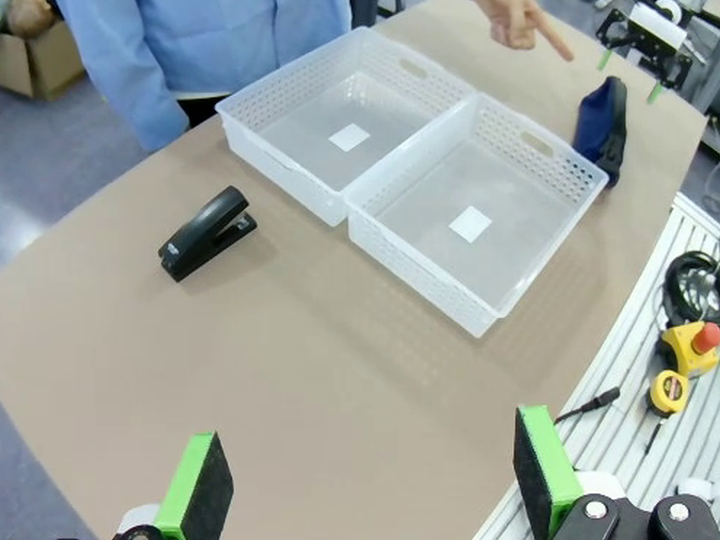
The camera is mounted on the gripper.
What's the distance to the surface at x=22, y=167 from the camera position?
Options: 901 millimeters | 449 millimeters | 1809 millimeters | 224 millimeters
1809 millimeters
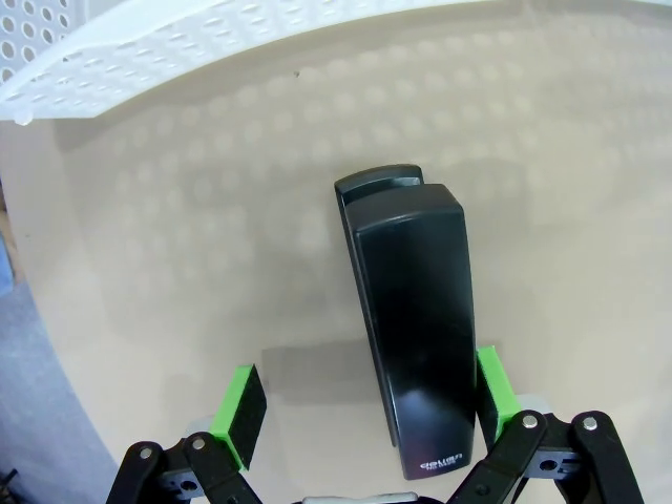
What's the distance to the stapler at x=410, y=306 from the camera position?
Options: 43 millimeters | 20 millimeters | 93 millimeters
93 millimeters
